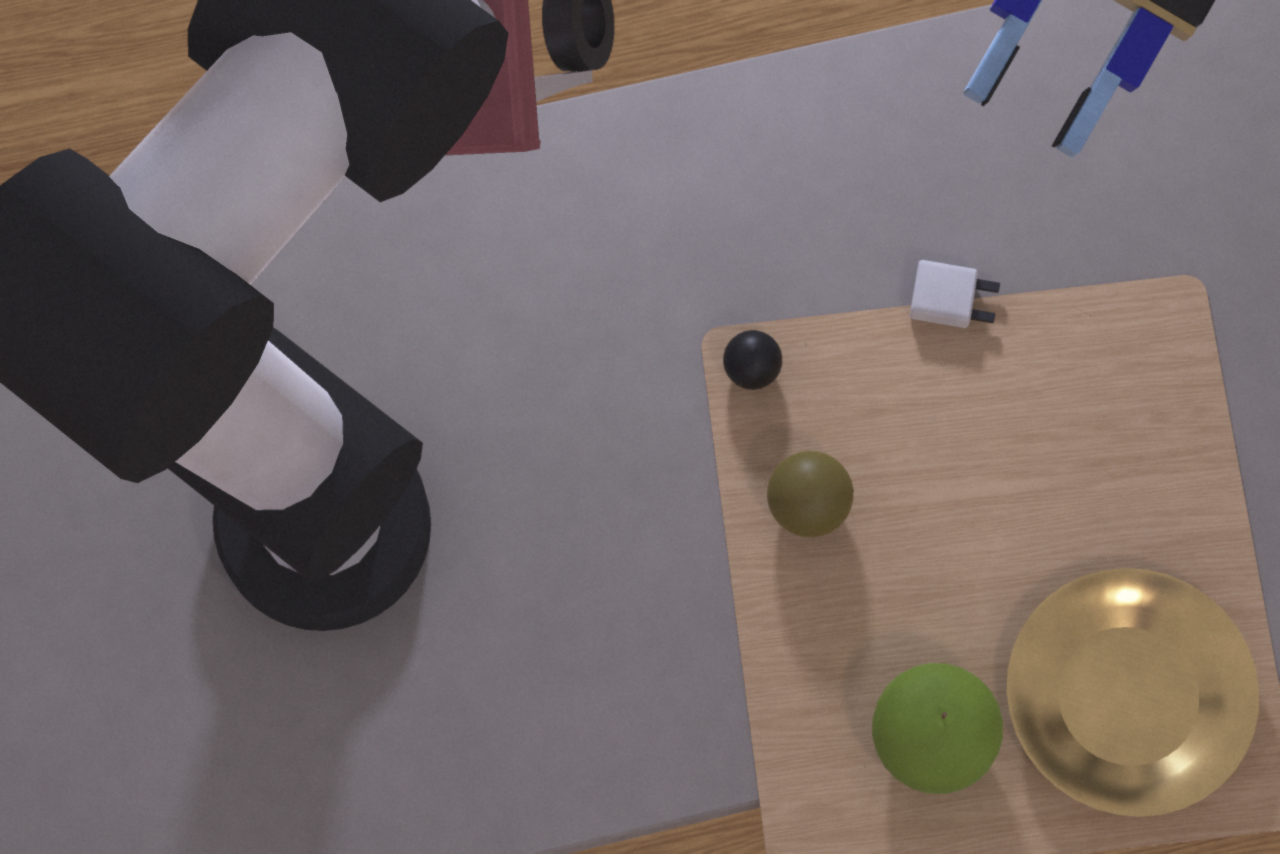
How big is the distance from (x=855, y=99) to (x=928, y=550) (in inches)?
12.83

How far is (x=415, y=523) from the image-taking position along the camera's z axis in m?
1.817

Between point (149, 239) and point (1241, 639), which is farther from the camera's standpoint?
point (1241, 639)

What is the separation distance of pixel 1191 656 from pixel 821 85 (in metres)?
0.469

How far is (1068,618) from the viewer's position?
5.960ft

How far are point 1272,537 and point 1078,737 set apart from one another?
0.627 ft

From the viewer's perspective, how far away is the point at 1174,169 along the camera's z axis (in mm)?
1923

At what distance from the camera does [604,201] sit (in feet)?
6.293

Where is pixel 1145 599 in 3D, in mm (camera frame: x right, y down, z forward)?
(329, 112, 1820)

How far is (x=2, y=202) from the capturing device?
49.42 inches

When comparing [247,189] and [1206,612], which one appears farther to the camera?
[1206,612]

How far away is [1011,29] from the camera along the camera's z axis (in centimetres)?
165.0

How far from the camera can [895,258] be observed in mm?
1905

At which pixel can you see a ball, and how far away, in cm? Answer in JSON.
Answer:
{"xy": [752, 359], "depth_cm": 184.1}

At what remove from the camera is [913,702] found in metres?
1.741

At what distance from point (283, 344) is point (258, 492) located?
0.136 meters

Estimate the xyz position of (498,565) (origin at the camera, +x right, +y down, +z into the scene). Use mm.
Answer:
(-93, 91, 1844)

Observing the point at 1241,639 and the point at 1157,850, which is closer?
the point at 1241,639
